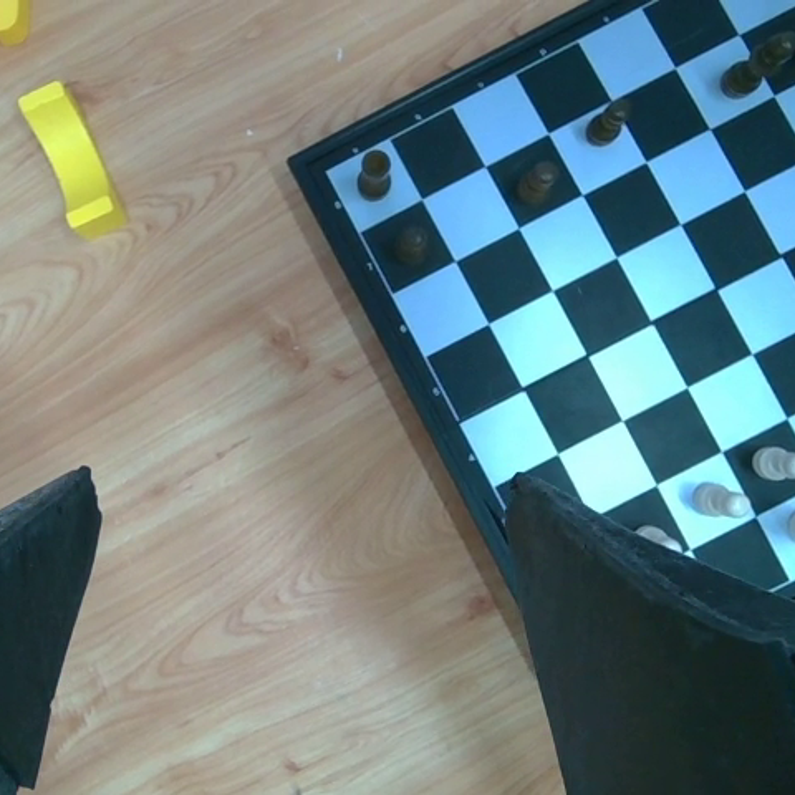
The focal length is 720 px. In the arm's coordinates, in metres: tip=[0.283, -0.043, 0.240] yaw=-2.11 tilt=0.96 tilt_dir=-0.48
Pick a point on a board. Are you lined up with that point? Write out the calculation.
Board: pixel (731, 305)
Spot straight below the gripper: (340, 465)
Offset right in the image ≈ 0.193 m
Offset up in the image ≈ 0.081 m
Image right, in the arm's axes = (cos(yaw), sin(yaw)) = (cos(-2.11), sin(-2.11)) = (-0.513, -0.858)
Image up, in the arm's axes = (-sin(yaw), cos(yaw)) = (0.858, -0.513)
Move = offset right × image right + offset up × image up = 0.193 × (-0.513, -0.858) + 0.081 × (0.858, -0.513) = (-0.030, -0.207) m
Target = tip + move = (0.283, -0.043) + (-0.030, -0.207) = (0.253, -0.250) m
Length of the move = √((-0.030)² + (-0.207)²) = 0.209 m
Lined up (within 0.02 m)? 0.209 ≥ 0.02, so no
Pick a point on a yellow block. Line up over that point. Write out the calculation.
Yellow block: pixel (48, 106)
Spot straight below the gripper: (340, 465)
Offset right in the image ≈ -0.151 m
Offset up in the image ≈ 0.184 m
Image right, in the arm's axes = (cos(yaw), sin(yaw)) = (cos(-2.11), sin(-2.11)) = (-0.513, -0.858)
Image up, in the arm's axes = (-sin(yaw), cos(yaw)) = (0.858, -0.513)
Move = offset right × image right + offset up × image up = -0.151 × (-0.513, -0.858) + 0.184 × (0.858, -0.513) = (0.235, 0.035) m
Target = tip + move = (0.283, -0.043) + (0.235, 0.035) = (0.518, -0.008) m
Length of the move = √(0.235² + 0.035²) = 0.238 m
Already lined up (within 0.02 m)? 0.238 ≥ 0.02, so no
